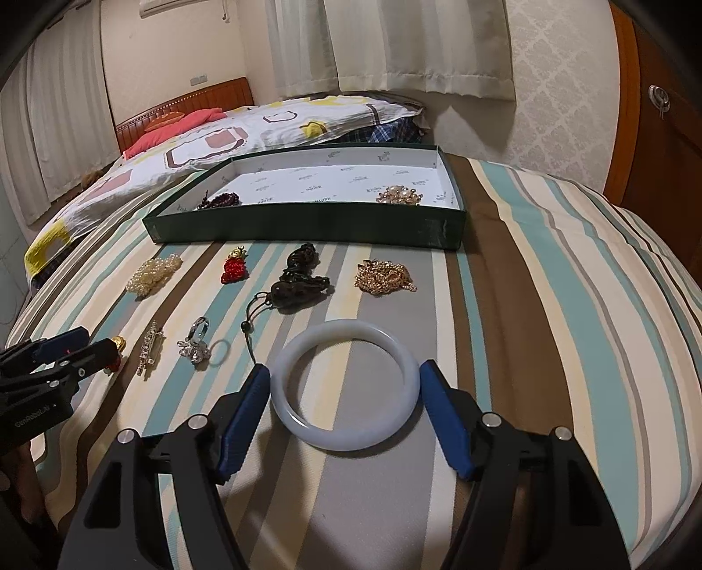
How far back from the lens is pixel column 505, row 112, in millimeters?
About 567 millimeters

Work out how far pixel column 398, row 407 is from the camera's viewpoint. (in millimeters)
About 104 millimeters

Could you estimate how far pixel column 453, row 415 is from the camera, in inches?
About 3.1 inches

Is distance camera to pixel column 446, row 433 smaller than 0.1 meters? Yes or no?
Yes

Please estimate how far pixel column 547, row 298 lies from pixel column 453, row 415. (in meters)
About 0.131 meters

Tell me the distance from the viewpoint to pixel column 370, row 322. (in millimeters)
About 151 millimeters

